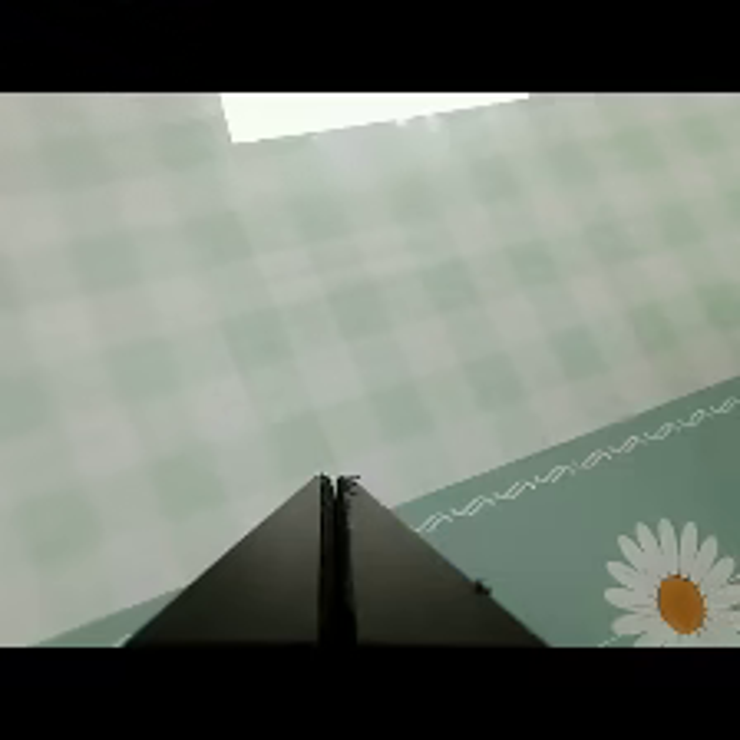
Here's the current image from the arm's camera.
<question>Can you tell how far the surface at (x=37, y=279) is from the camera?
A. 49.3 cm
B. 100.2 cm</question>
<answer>A. 49.3 cm</answer>
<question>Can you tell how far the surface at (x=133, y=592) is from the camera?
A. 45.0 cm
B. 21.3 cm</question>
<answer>A. 45.0 cm</answer>
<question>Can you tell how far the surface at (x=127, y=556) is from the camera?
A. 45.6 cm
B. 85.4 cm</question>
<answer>A. 45.6 cm</answer>
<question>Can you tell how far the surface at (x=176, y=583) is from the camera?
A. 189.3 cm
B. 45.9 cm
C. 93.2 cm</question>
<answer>B. 45.9 cm</answer>
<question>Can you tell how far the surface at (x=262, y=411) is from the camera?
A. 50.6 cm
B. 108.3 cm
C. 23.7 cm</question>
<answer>A. 50.6 cm</answer>
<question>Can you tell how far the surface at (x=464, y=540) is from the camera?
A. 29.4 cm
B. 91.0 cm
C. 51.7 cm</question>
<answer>C. 51.7 cm</answer>
